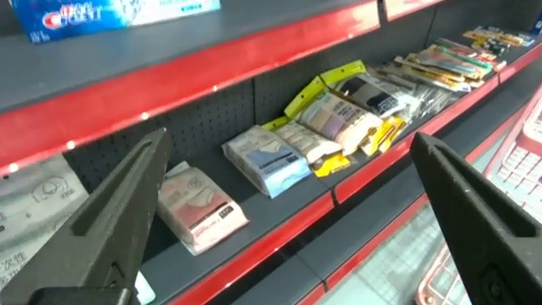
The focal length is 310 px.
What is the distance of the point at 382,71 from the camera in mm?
1037

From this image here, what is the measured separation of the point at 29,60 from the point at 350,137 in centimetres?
65.0

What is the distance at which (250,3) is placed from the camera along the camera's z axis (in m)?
0.399

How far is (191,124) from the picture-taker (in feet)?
2.526

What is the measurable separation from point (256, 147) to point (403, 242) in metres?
0.796

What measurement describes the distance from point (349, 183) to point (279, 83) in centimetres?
33.1

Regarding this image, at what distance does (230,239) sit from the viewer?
24.89 inches

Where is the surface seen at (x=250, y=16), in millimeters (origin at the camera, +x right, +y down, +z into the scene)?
(-24, -155, 360)

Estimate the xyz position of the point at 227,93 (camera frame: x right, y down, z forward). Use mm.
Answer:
(-109, -144, 781)

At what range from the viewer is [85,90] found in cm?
26.2

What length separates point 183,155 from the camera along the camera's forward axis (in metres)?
0.803

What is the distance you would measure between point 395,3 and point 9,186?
28.30 inches

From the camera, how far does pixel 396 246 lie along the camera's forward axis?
1.206m

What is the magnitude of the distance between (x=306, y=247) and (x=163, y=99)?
0.866 metres

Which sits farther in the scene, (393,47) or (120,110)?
(393,47)

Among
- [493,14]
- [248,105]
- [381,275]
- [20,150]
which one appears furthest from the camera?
[493,14]

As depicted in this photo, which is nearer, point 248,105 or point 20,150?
point 20,150

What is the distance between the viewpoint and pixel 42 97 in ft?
0.812

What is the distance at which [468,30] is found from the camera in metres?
1.440

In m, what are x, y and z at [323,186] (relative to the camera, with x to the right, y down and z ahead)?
(0.122, 0.080, 0.737)

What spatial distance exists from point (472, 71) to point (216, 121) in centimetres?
89.2

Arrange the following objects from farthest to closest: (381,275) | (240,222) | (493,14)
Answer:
(493,14) → (381,275) → (240,222)

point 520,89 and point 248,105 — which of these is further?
point 520,89
